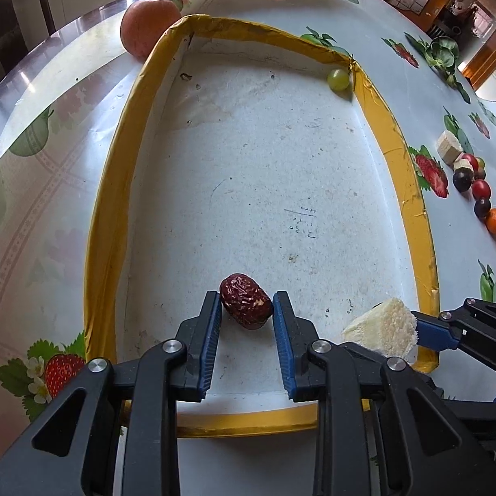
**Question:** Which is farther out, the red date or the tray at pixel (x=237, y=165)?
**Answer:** The tray

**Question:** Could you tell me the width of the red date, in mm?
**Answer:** 19 millimetres

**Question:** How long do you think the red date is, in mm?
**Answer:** 29 millimetres

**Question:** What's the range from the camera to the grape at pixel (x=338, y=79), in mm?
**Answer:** 209 millimetres

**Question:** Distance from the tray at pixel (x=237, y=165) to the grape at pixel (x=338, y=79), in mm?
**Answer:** 159 millimetres

